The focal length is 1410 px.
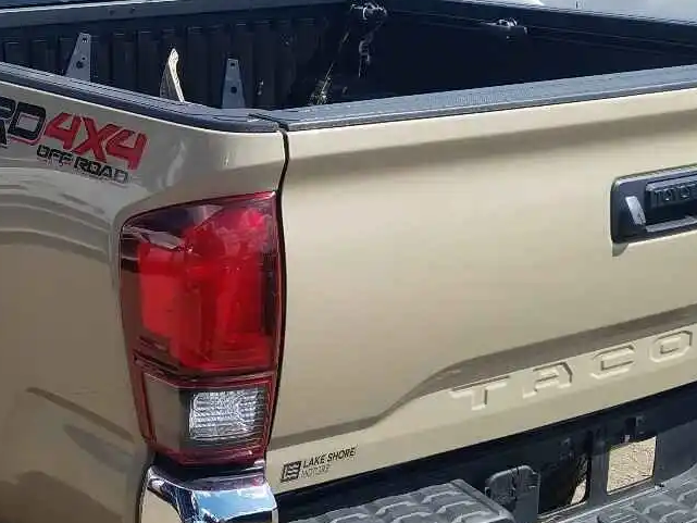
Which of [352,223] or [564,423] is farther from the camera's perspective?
[564,423]

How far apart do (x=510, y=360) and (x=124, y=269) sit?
2.55 ft

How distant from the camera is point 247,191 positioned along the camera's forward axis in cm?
220

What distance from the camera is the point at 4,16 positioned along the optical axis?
3936 mm

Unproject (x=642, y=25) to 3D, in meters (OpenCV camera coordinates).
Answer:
(0.80, -0.65, 3.96)

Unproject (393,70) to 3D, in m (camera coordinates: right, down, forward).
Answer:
(0.14, -0.63, 4.65)

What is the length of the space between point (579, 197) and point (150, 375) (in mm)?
877

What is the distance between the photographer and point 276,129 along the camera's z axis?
220cm

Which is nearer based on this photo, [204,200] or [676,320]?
[204,200]

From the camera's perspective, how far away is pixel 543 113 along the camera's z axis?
2549mm

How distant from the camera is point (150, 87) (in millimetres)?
4309

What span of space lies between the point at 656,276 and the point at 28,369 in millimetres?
1216

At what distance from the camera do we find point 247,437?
2300 mm

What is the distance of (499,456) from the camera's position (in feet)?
9.10

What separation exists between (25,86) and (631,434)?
4.69 feet

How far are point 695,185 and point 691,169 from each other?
33mm

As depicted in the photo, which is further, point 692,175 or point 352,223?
point 692,175

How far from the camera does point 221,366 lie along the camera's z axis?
2.24 metres

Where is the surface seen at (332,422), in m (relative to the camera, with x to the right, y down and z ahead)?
(-0.03, 0.27, 2.41)

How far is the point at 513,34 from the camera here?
427 cm

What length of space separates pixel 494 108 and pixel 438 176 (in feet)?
0.55
